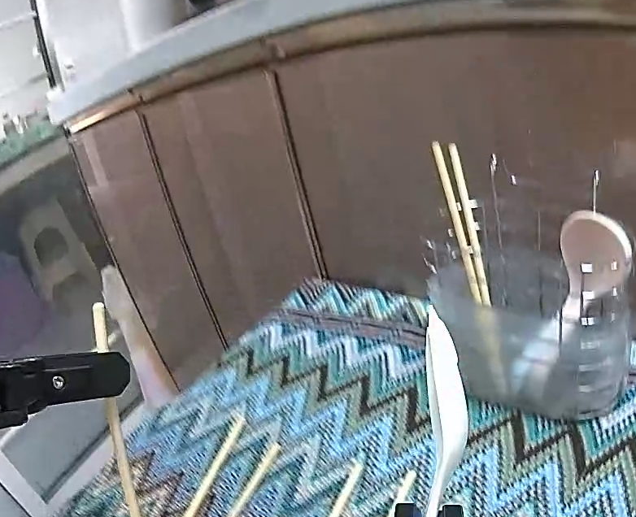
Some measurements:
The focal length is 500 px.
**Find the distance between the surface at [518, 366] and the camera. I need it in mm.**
328 millimetres

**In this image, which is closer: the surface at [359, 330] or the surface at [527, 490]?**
The surface at [527, 490]

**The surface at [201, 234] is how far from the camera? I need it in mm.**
732 millimetres

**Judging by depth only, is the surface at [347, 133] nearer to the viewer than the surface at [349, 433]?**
No

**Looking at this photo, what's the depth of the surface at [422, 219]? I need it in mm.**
482 millimetres

